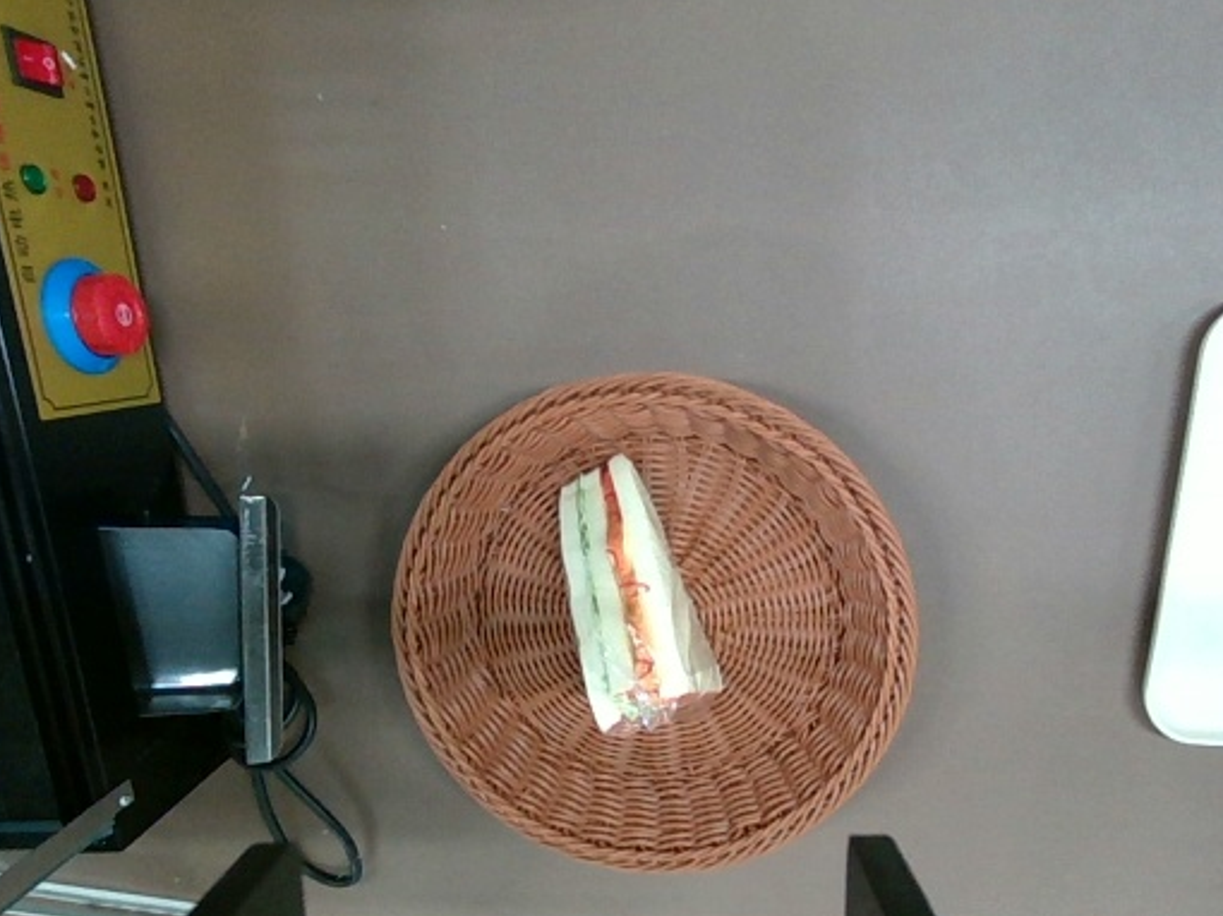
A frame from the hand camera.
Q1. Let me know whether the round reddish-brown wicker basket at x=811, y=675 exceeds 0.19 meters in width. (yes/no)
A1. Yes.

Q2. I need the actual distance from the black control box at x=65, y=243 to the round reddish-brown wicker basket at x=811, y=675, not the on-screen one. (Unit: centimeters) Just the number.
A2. 46.2

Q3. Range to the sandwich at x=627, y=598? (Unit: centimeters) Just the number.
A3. 47.3

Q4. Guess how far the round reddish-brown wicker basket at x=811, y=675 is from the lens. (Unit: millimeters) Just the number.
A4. 563

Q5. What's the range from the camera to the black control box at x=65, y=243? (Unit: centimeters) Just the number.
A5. 46.6

